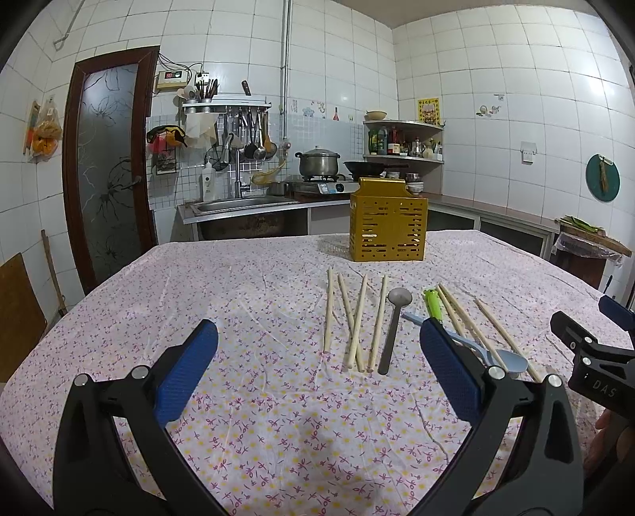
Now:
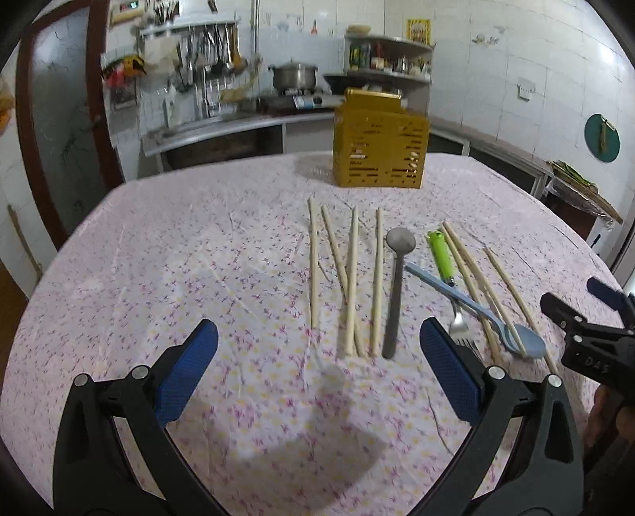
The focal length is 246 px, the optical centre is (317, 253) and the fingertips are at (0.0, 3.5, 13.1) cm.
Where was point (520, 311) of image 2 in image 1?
[504, 341]
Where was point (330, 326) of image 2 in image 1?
[338, 352]
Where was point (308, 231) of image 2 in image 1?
[326, 291]
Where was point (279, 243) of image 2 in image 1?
[302, 298]
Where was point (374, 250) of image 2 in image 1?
[377, 304]
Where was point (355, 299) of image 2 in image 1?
[359, 335]
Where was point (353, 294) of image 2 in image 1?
[357, 331]
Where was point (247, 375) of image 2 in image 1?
[270, 378]
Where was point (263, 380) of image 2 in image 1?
[283, 382]
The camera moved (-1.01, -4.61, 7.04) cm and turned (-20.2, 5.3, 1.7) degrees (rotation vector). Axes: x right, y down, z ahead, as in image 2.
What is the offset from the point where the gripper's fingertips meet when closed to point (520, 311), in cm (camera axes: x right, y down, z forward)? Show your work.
In image 1: (504, 341)
Lens distortion: too large to triangulate
Depth ~ 18.9 cm
Right of the camera ~ 21.6 cm
Down from the camera ~ 6.2 cm
From the fingertips = (right, down, depth) - fingertips = (21.6, 6.2, 18.9) - (0.0, 3.5, 13.1) = (21.6, 2.7, 5.8) cm
Between the fingers? no
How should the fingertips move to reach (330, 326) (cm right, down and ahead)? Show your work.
In image 1: (338, 352)
Lens distortion: too large to triangulate
Depth ~ 19.1 cm
Right of the camera ~ 1.0 cm
Down from the camera ~ 5.9 cm
From the fingertips = (right, down, depth) - fingertips = (1.0, 5.9, 19.1) - (0.0, 3.5, 13.1) = (1.0, 2.4, 6.0) cm
Between the fingers? no
